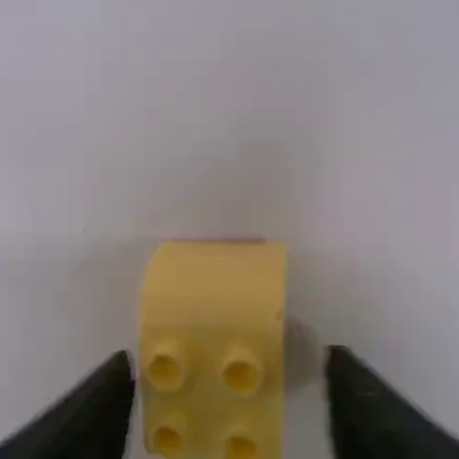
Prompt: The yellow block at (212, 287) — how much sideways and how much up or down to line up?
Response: left by 0.003 metres / up by 0.033 metres

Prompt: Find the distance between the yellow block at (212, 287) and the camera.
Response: 0.069 metres

